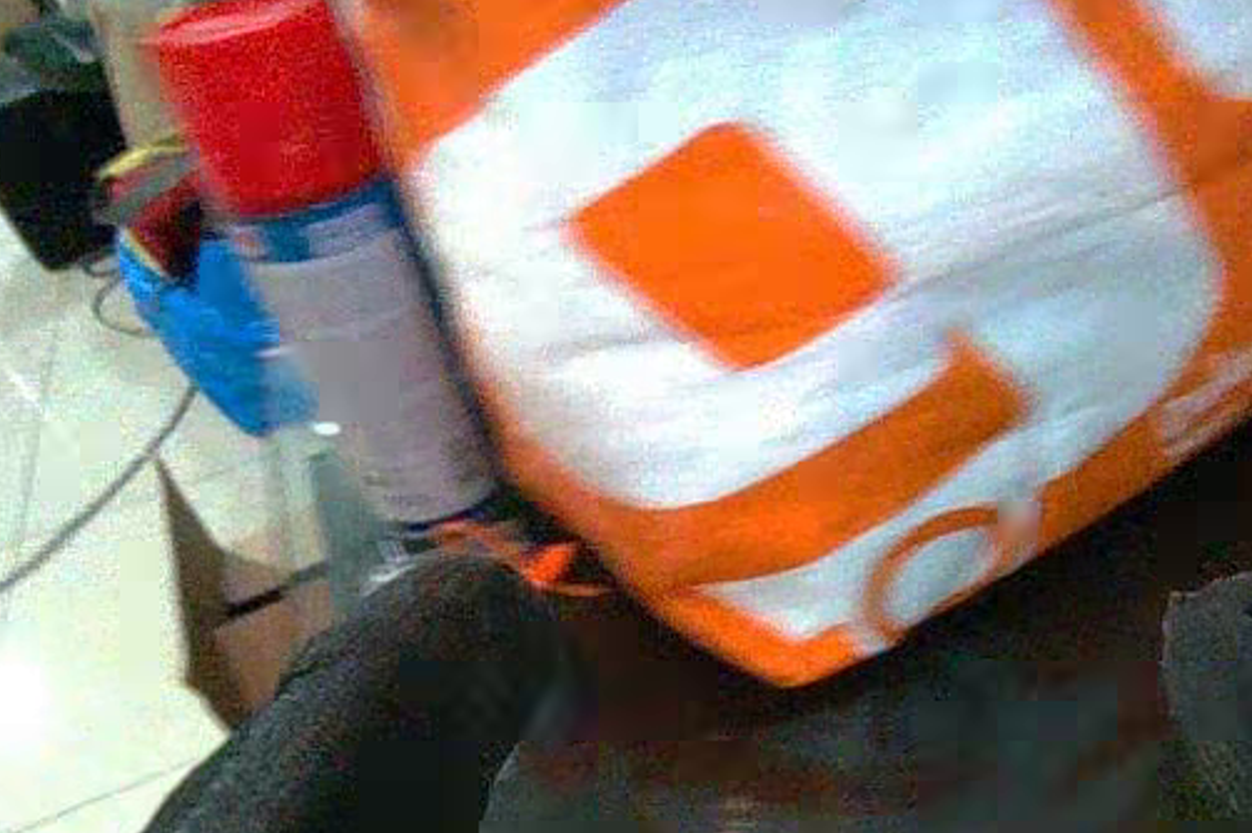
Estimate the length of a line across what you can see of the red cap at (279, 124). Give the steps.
True size ≈ 6.1 cm
Edges: (225, 1), (315, 204)
Size in the image = √((315 − 225)² + (204 − 1)²) = 222 px
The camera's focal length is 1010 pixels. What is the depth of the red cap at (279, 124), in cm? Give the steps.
Distance = focal length × true size ÷ size in the image = 1010 × 6.1 ÷ 222 = 27.8 cm
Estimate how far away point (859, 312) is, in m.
0.240
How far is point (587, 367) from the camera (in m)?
0.249
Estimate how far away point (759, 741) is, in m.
0.313
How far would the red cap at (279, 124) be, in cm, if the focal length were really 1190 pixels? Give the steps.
Distance = focal length × true size ÷ size in the image = 1190 × 6.1 ÷ 222 = 32.7 cm
